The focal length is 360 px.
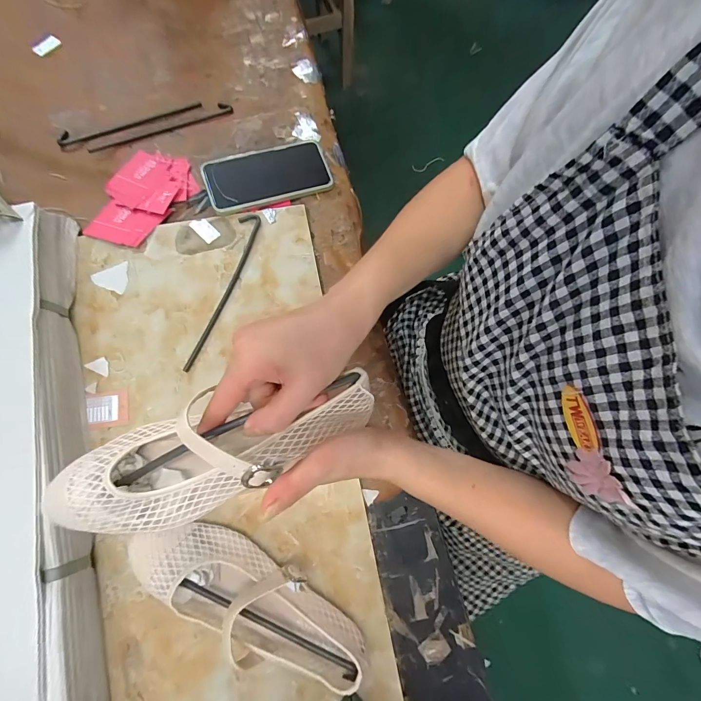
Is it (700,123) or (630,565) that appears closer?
(700,123)

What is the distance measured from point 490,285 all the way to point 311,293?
239mm

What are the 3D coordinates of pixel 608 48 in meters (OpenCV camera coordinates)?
(0.149, -0.174, 0.207)

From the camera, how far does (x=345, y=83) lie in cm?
137.4

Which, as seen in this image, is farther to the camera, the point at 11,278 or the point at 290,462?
the point at 11,278

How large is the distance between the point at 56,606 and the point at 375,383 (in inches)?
14.33

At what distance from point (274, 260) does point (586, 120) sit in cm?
34.2

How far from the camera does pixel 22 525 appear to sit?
15.22 inches

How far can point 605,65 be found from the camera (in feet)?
0.680

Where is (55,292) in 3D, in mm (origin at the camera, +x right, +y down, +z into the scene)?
(-330, -65, 402)

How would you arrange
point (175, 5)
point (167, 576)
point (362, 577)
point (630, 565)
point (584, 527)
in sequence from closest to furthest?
point (630, 565)
point (584, 527)
point (167, 576)
point (362, 577)
point (175, 5)

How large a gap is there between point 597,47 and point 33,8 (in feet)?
2.731

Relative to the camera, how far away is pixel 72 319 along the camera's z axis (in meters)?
0.426

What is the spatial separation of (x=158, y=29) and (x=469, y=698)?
992 millimetres

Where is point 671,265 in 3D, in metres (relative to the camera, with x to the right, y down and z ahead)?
(0.148, -0.039, 0.165)

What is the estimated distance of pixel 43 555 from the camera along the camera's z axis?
322 millimetres

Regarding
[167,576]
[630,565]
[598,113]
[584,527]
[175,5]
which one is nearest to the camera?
[598,113]

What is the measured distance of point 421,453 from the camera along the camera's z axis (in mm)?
297

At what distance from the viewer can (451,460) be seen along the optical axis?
30.9 cm

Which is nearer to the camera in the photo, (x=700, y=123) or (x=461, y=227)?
(x=700, y=123)

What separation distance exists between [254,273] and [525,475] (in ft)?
1.224

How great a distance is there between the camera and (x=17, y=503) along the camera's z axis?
393 millimetres

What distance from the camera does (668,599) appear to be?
0.722 ft
